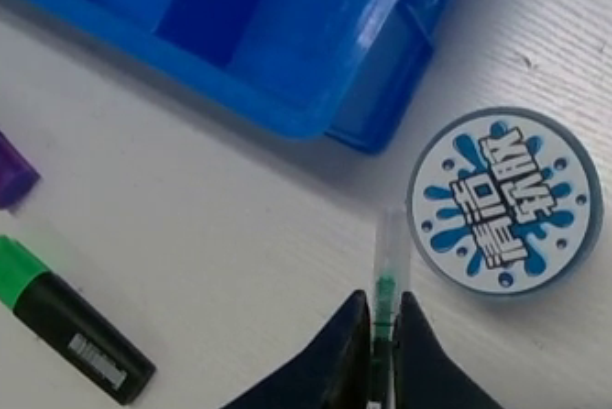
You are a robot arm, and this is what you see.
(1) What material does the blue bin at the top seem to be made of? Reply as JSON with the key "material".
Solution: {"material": "plastic"}
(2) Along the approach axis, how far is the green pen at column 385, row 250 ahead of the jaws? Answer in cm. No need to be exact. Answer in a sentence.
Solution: The green pen at column 385, row 250 lies ahead of the gripper tips, along the gripper axis, by 11 cm.
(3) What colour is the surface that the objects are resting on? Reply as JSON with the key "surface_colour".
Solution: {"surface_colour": "white"}
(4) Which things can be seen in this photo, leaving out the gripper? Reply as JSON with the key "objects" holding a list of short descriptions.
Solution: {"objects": ["blue bin", "round container with a splash design on top", "black marker with a green cap", "purple object at the left edge", "clear and green pen-like object between the gripper jaws"]}
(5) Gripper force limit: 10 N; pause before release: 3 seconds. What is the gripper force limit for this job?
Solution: The gripper force limit is 10 N.
